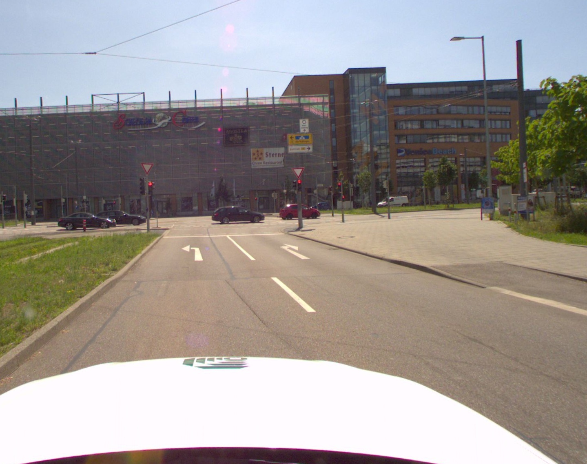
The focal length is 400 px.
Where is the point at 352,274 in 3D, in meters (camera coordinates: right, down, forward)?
(1.17, 0.94, 9.47)

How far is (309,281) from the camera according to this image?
848 cm

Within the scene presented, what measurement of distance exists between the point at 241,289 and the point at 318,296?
4.99 ft

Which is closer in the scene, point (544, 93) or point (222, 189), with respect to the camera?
point (544, 93)

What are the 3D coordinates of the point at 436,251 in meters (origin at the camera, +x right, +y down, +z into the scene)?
(3.86, 0.51, 12.59)

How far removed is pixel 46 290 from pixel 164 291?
2.13 meters

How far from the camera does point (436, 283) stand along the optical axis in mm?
8531

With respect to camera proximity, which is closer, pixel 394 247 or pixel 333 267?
pixel 333 267

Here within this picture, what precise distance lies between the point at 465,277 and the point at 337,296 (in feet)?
10.8

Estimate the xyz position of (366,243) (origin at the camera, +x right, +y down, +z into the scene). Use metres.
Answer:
(2.45, 0.39, 15.54)

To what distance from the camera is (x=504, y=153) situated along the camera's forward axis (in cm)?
3353

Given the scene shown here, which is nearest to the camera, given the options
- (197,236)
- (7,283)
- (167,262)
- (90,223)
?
(7,283)

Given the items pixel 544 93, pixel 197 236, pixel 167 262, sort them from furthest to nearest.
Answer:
pixel 197 236, pixel 544 93, pixel 167 262

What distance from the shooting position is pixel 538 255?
11216 mm

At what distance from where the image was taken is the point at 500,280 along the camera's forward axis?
8793mm

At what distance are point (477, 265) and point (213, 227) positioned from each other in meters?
22.8

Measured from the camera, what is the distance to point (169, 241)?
18111mm

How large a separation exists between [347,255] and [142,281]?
6.90 metres

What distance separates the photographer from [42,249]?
1307 cm

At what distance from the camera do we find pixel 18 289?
651cm

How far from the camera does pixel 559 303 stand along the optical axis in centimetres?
705

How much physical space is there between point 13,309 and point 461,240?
13.7 m

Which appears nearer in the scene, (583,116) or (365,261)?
(365,261)
